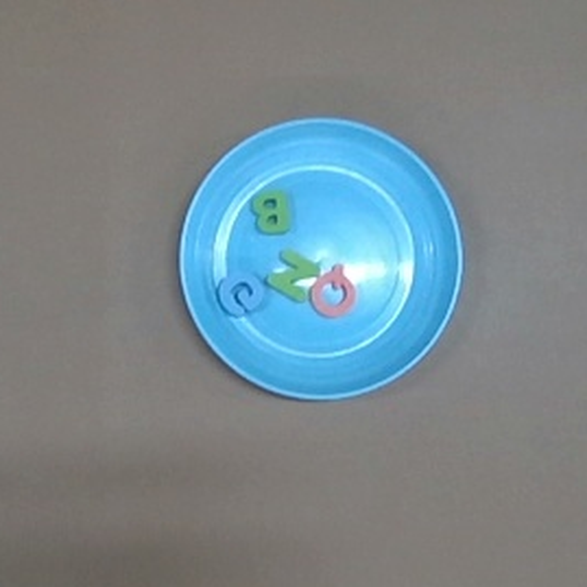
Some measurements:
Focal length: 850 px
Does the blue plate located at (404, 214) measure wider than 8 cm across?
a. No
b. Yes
b
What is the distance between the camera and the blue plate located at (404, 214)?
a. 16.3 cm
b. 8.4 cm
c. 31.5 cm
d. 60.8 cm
d
